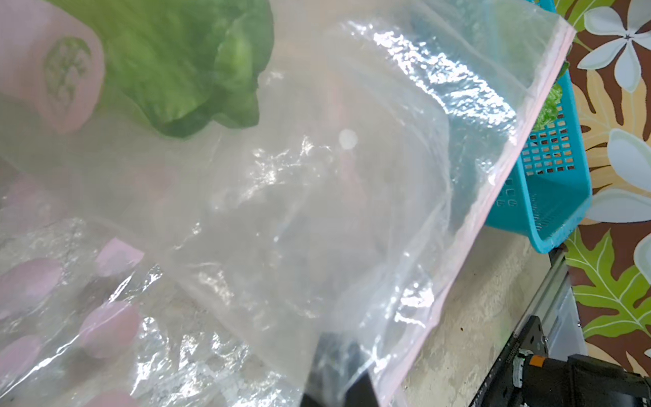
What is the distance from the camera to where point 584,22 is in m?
0.538

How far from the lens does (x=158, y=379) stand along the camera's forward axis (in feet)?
0.710

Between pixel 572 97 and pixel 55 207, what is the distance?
60.5cm

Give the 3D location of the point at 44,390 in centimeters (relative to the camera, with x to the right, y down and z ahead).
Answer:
(-13.5, 8.3, 18.3)

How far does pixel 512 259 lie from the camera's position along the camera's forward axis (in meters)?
0.536

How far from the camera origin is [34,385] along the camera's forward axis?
0.180 meters

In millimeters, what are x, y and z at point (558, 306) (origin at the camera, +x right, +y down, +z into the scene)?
(435, 177, 639)

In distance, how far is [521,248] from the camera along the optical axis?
0.565 meters

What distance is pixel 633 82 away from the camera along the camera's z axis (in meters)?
0.520

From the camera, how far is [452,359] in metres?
0.414

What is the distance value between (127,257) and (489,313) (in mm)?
448

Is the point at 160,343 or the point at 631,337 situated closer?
the point at 160,343

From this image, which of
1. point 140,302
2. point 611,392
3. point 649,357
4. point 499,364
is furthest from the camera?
point 649,357

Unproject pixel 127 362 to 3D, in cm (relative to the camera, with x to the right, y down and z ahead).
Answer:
(-11.0, 8.1, 20.6)

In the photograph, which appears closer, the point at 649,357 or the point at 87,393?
the point at 87,393

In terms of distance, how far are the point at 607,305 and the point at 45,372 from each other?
0.836 metres

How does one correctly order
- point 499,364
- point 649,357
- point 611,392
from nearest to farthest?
point 611,392 → point 499,364 → point 649,357

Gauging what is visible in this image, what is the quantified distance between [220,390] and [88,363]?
0.081m

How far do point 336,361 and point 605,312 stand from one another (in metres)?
0.809

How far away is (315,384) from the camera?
7.9 centimetres

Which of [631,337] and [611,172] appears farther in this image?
[631,337]

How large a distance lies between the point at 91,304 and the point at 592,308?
829 millimetres

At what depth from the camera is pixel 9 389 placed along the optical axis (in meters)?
0.174
